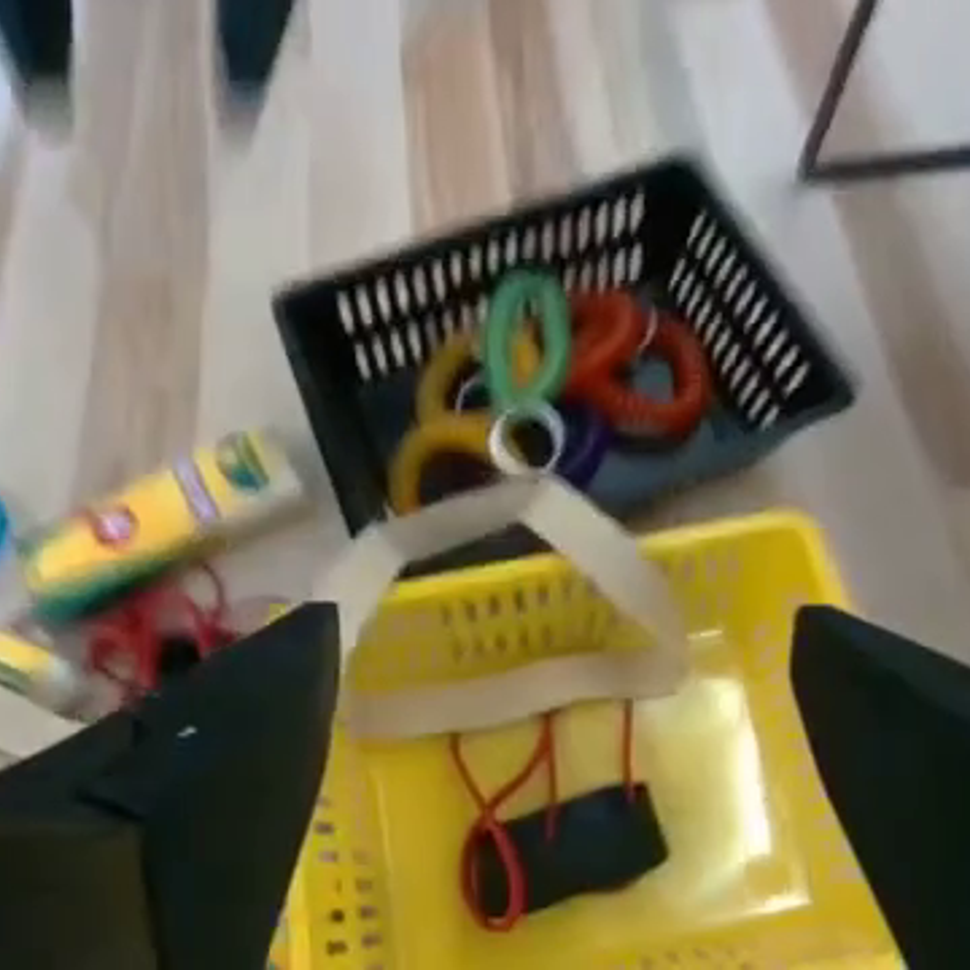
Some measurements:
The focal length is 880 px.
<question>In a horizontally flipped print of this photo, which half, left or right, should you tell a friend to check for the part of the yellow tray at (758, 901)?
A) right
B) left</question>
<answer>B</answer>
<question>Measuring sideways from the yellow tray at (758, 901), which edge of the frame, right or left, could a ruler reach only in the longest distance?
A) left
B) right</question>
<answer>A</answer>
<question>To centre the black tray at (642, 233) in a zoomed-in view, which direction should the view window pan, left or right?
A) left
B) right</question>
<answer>B</answer>
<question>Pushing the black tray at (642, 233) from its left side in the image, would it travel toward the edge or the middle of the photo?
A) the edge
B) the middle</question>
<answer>A</answer>
